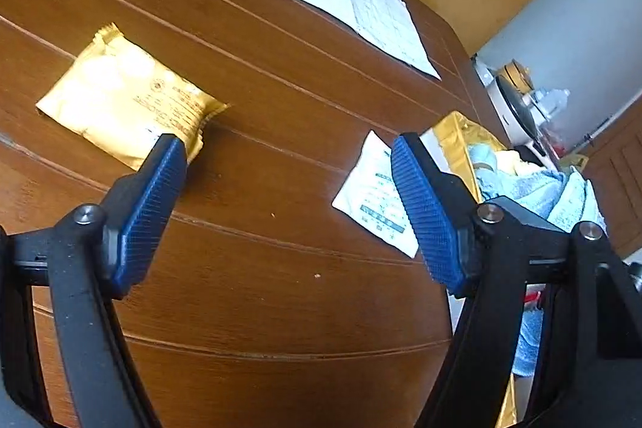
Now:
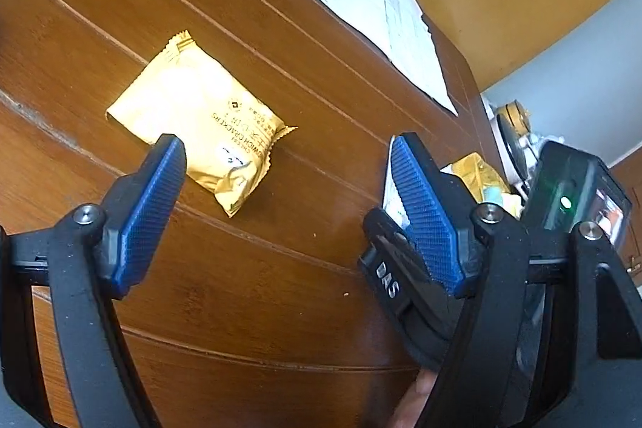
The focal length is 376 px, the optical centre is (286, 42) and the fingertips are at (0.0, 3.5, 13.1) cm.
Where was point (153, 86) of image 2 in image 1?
[75, 78]
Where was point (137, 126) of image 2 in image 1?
[63, 117]
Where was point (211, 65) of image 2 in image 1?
[135, 51]
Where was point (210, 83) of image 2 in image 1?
[131, 68]
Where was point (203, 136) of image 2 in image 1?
[125, 118]
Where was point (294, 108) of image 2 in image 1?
[241, 88]
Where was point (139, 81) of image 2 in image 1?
[66, 76]
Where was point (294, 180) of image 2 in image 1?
[245, 160]
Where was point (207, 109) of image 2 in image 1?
[128, 93]
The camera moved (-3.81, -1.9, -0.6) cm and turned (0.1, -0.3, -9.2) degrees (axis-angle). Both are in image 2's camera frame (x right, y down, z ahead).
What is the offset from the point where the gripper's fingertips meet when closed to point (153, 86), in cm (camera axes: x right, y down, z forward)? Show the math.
Match in image 1: (75, 78)
Lens distortion: too large to triangulate
Estimated depth ~ 16.2 cm
Right of the camera ~ -6.1 cm
Down from the camera ~ 2.0 cm
Offset = (right, down, depth) - fingertips = (-6.1, 2.0, 16.2) - (0.0, 3.5, 13.1) = (-6.1, -1.5, 3.1) cm
Between the fingers? no
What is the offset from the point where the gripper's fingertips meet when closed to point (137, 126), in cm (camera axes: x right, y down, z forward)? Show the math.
Match in image 1: (63, 117)
Lens distortion: too large to triangulate
Estimated depth ~ 15.1 cm
Right of the camera ~ -6.5 cm
Down from the camera ~ 3.7 cm
Offset = (right, down, depth) - fingertips = (-6.5, 3.7, 15.1) - (0.0, 3.5, 13.1) = (-6.5, 0.2, 2.0) cm
Between the fingers? no
